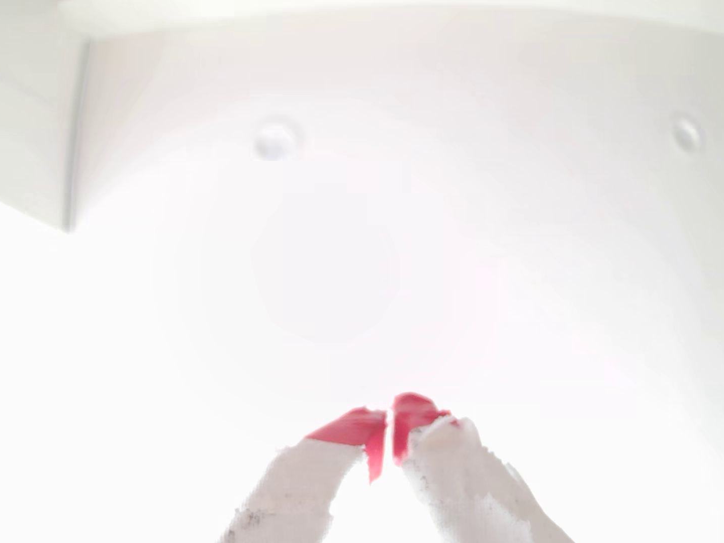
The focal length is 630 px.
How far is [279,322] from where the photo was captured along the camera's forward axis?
60.0 cm

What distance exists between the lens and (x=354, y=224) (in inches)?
23.48

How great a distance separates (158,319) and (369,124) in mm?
293

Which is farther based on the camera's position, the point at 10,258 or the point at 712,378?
the point at 10,258

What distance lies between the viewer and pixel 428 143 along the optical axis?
594mm

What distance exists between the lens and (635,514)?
541 mm

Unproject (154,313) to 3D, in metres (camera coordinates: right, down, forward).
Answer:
(-0.215, 0.044, 0.617)

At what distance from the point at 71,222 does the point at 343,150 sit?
0.317m

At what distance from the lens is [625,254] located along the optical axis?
565mm

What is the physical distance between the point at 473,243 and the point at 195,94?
12.97 inches

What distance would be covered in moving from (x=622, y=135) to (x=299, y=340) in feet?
1.280

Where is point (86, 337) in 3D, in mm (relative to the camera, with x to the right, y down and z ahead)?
(-303, 72, 626)

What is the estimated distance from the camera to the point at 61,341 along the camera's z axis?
2.067 ft

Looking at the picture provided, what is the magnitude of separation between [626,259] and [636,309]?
2.01 inches

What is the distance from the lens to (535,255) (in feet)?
1.887

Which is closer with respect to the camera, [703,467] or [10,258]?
[703,467]

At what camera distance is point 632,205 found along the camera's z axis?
56.7cm

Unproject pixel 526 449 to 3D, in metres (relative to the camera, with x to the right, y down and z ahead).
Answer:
(0.161, 0.172, 0.563)

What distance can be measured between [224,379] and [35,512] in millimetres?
332

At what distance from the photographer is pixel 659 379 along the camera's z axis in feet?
1.811
